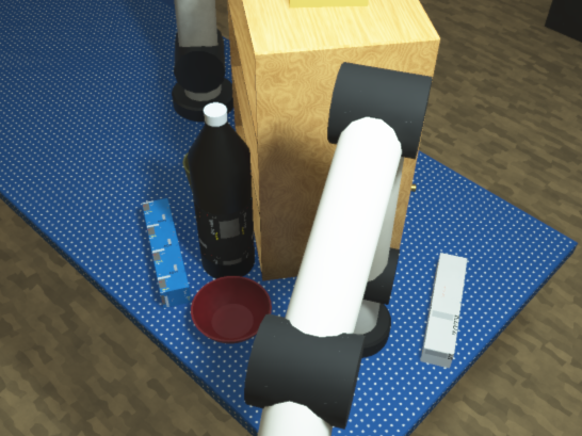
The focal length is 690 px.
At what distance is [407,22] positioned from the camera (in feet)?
2.81

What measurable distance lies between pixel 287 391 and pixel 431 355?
50.0cm

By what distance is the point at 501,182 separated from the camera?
2.59 metres

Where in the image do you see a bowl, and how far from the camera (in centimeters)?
(230, 309), 107.0 centimeters

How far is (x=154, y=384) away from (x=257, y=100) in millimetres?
1350

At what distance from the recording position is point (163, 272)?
42.21 inches

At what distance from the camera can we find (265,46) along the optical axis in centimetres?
81.7

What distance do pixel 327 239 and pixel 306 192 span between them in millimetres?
398

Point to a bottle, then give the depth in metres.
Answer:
(222, 196), 0.974 metres

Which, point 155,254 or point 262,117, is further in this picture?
point 155,254

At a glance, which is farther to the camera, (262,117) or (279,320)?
(262,117)

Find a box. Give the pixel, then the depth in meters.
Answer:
(166,254), 1.097 meters

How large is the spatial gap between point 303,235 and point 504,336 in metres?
1.29

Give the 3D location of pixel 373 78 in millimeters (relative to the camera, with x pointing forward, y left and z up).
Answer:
(630, -75, 128)

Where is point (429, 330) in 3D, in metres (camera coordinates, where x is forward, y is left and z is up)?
(1.006, -0.203, -0.166)

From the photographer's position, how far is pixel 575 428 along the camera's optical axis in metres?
1.91

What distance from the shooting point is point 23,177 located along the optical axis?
1.27 m

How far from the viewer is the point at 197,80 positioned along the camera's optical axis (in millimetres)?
1324

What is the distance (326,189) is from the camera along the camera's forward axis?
0.62 meters
